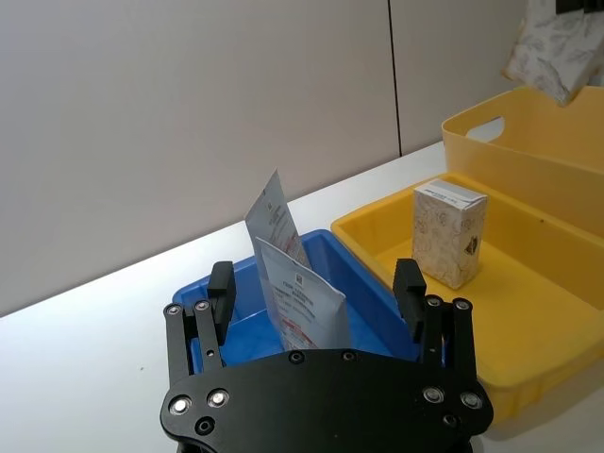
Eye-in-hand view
Nearer to camera: the point at <320, 195>, or the white packet near <275, 212>?

the white packet near <275, 212>

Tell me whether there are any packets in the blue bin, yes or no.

Yes, there are.

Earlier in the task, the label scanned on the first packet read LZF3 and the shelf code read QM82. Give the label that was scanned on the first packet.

LZF3

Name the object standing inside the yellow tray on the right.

It is a small whitish box with a floral-looking pattern.

How much further away from here is the point at <395, 130> than the point at <121, 275>?

11.7 centimeters

Would the blue bin near <370, 294> be farther from the viewpoint than the point at <192, 28>?

no

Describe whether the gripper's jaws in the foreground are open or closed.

The gripper's jaws are open, spread wide apart.

